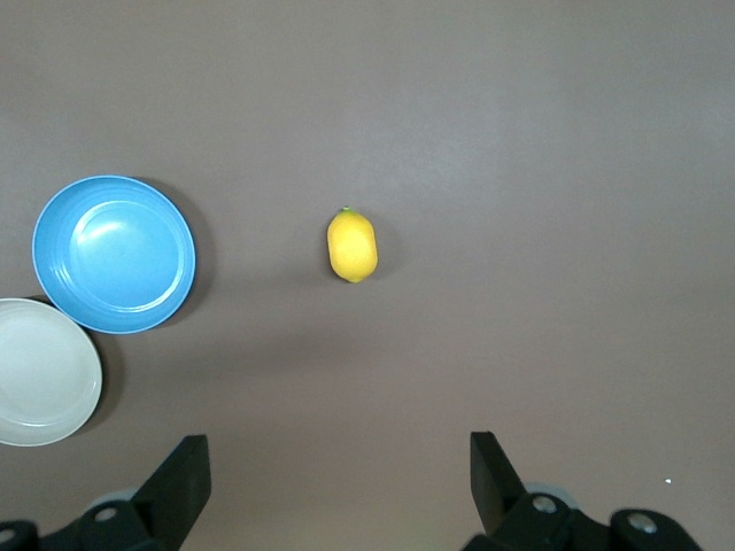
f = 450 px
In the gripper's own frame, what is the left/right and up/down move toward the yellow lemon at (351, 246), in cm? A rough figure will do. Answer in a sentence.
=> The alignment correction needed for the yellow lemon at (351, 246) in gripper coordinates is 1 cm to the left and 5 cm up.
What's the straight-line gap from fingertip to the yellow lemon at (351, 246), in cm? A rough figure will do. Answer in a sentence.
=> The fingertips are 37 cm from the yellow lemon at (351, 246).
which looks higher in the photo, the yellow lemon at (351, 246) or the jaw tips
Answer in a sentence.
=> In the photo, the yellow lemon at (351, 246) appears higher than the jaw tips.
